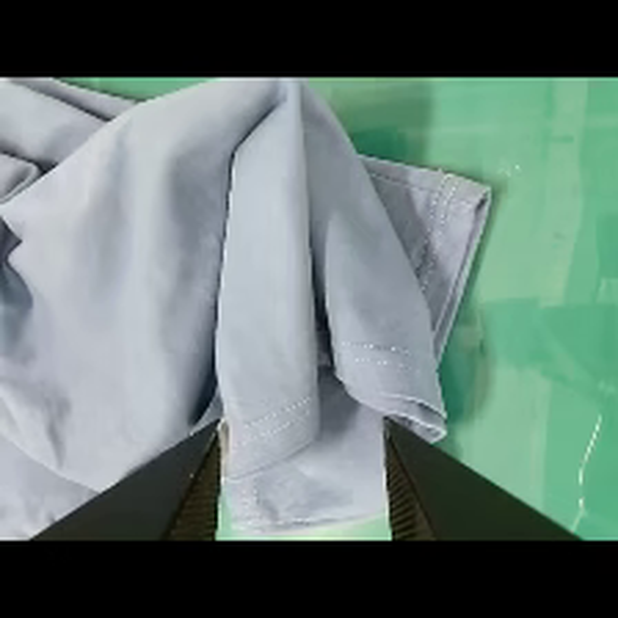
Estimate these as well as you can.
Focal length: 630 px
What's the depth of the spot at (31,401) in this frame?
385 mm.

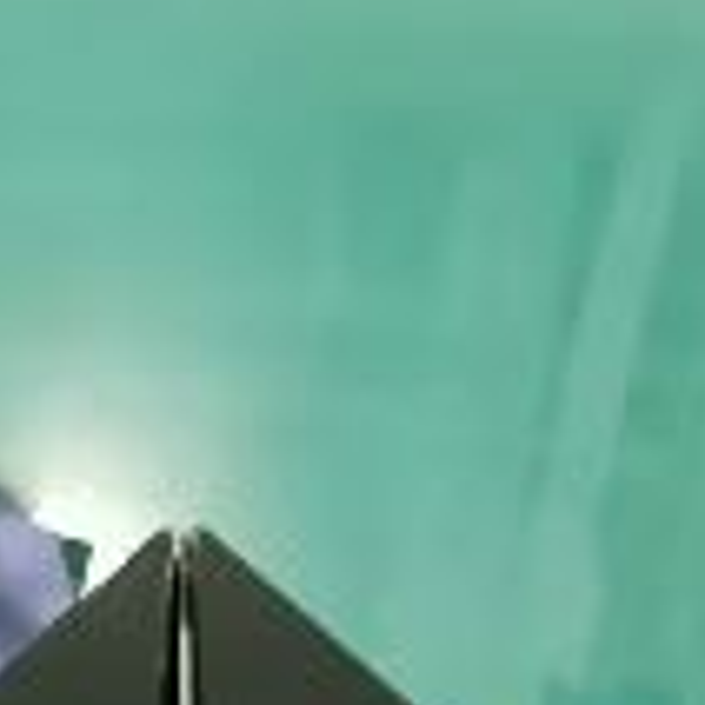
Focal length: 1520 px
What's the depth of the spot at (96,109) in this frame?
555 mm.

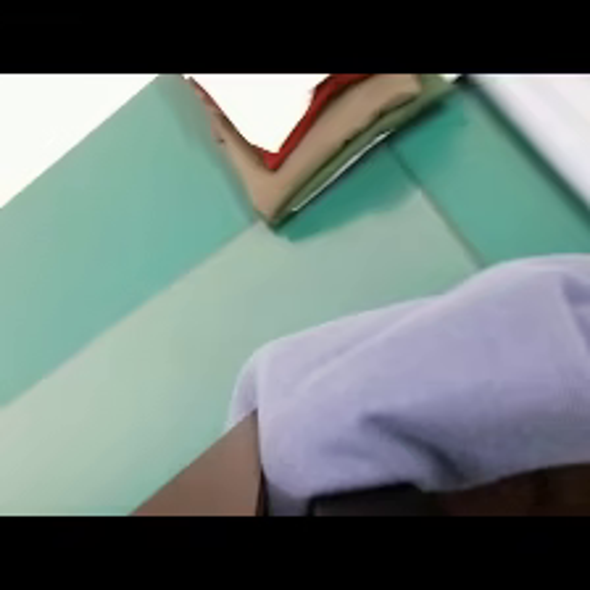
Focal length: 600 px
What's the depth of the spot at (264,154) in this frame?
549 mm.

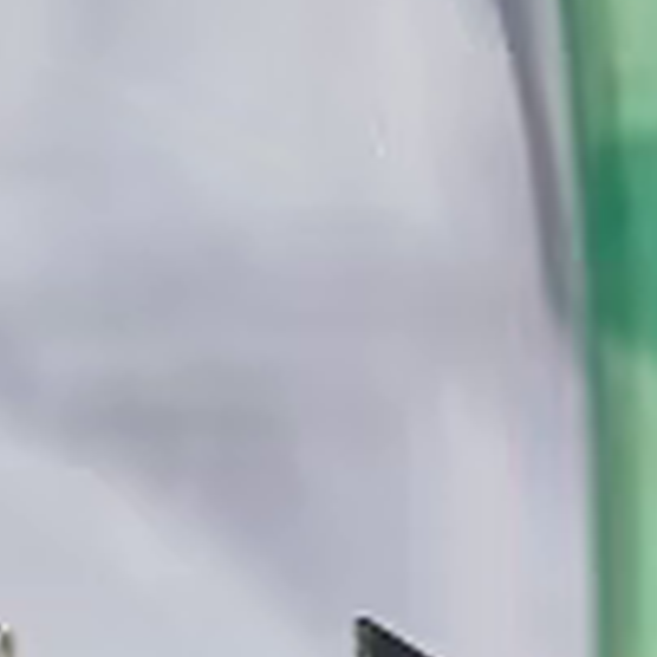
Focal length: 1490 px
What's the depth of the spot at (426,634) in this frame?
245 mm.

